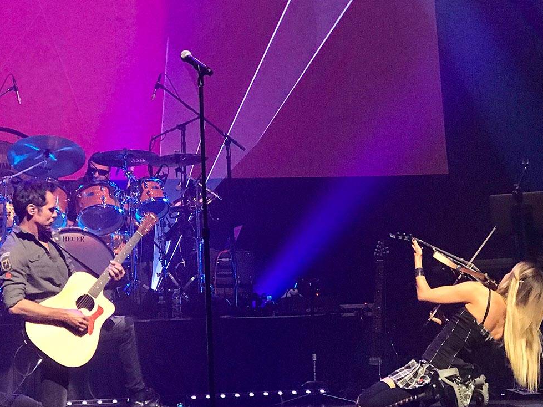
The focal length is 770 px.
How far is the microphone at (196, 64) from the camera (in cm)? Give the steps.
Opposite edges: (181, 51), (210, 75)
Physical span across the line of sight ≈ 22.8 cm
Span in the image = √((210 - 181)² + (75 - 51)²) = 38 px
Distance from the camera = focal length · physical span / span in the image = 770 · 22.8 / 38 = 462.0 cm
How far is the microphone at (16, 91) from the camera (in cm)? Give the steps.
Opposite edges: (12, 75), (20, 104)
Physical span across the line of sight ≈ 32.6 cm
Span in the image = √((20 - 12)² + (104 - 75)²) = 30 px
Distance from the camera = focal length · physical span / span in the image = 770 · 32.6 / 30 = 836.7 cm
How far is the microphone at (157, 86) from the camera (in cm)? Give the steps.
Opposite edges: (162, 74), (152, 99)
Physical span across the line of sight ≈ 30.1 cm
Span in the image = √((162 - 152)² + (99 - 74)²) = 27 px
Distance from the camera = focal length · physical span / span in the image = 770 · 30.1 / 27 = 858.4 cm
